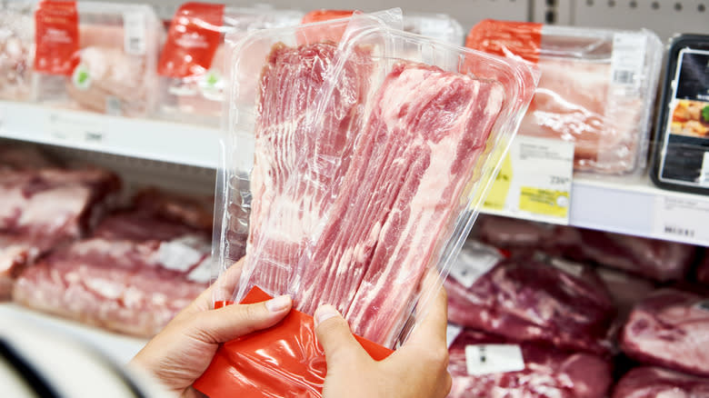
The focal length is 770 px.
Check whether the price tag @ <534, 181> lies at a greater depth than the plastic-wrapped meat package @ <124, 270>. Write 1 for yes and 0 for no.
0
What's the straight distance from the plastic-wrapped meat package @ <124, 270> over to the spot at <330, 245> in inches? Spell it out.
twenty-one inches
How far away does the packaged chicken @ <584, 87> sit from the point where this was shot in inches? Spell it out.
thirty-one inches
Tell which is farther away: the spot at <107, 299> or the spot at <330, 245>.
the spot at <107, 299>
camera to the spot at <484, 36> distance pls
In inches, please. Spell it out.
thirty-two inches
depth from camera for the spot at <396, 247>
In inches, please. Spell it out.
twenty-five inches
